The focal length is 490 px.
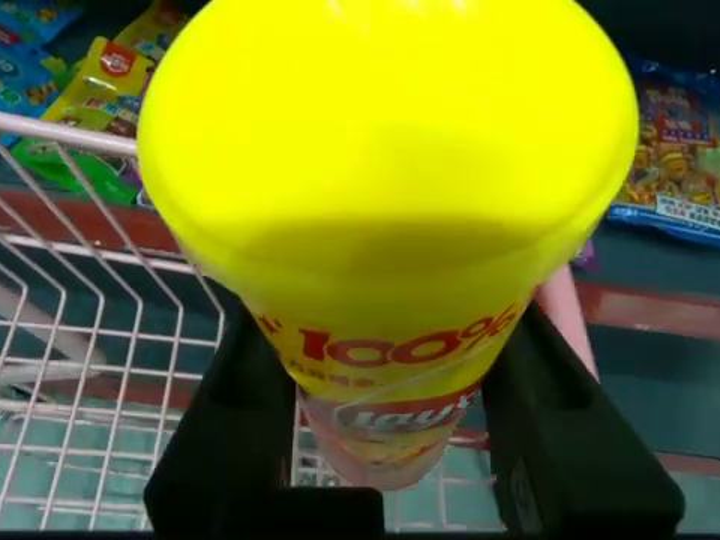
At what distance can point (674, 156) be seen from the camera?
492 mm

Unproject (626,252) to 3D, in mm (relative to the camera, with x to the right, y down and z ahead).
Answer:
(248, -16, 460)

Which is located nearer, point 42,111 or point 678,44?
point 42,111

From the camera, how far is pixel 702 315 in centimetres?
46.0

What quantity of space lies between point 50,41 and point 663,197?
24.27 inches

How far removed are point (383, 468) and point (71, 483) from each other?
842 mm

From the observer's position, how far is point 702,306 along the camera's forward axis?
0.45 m

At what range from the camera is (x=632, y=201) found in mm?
458

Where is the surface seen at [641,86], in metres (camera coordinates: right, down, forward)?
(0.309, -0.202, 0.543)

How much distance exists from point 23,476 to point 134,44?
2.266 ft

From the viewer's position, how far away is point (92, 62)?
1.488 ft

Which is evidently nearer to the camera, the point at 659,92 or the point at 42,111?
the point at 42,111

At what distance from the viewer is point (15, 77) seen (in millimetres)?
428

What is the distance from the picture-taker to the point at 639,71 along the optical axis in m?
0.56

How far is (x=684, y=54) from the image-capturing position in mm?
559

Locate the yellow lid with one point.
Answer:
(390,225)

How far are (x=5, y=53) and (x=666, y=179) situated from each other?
63.4 centimetres

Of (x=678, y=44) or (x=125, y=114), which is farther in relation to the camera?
(x=678, y=44)
